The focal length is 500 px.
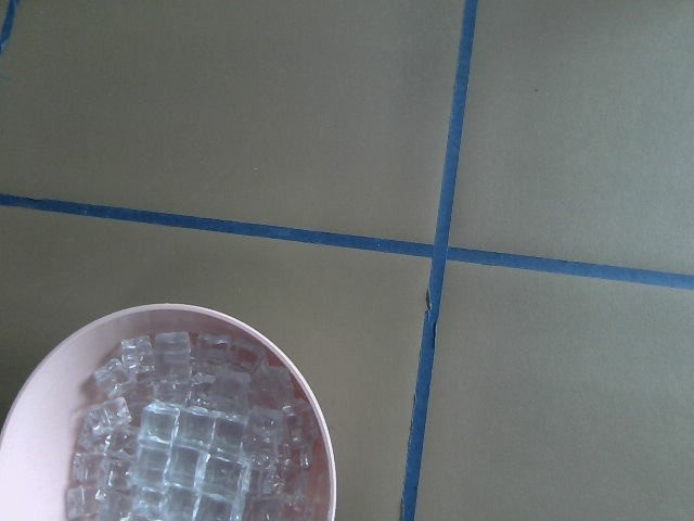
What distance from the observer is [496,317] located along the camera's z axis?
0.37m

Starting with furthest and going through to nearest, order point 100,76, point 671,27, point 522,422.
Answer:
point 100,76 → point 671,27 → point 522,422

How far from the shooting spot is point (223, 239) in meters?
0.40

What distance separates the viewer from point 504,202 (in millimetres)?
379

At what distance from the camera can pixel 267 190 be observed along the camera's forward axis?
0.40 meters

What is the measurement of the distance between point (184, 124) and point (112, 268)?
0.434 ft

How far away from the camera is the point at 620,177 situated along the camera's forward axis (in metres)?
0.37

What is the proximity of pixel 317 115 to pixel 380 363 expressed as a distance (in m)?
0.20

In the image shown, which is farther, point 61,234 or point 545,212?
point 61,234

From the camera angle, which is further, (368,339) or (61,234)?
(61,234)

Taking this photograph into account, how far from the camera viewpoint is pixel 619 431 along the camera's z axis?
0.35 m

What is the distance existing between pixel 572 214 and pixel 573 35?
0.14 metres

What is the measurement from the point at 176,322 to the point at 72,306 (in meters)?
0.14

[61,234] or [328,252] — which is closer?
[328,252]

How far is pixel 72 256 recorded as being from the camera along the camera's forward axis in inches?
16.17

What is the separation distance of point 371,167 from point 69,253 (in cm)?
25.6

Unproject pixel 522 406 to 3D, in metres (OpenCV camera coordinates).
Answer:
(0.124, 0.106, 0.359)

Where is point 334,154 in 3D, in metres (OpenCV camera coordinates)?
(-0.011, -0.083, 0.399)

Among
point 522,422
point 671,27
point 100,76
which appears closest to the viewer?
point 522,422

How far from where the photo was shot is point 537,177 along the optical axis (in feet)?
1.24

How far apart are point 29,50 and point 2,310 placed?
23.0 centimetres

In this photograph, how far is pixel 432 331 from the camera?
0.37 meters

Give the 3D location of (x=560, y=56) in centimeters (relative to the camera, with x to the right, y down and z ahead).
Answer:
(16.5, -15.7, 39.0)
